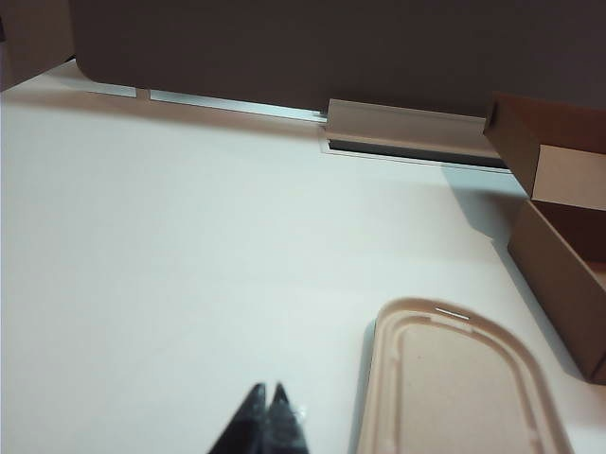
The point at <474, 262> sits 440 millimetres from the camera.
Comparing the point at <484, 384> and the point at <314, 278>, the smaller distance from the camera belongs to the point at <484, 384>.
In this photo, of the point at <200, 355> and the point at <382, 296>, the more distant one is the point at <382, 296>.
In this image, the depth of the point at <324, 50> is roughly 694 millimetres.
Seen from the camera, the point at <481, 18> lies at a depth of 668 millimetres.
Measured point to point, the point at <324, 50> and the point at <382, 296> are 474 millimetres apart.
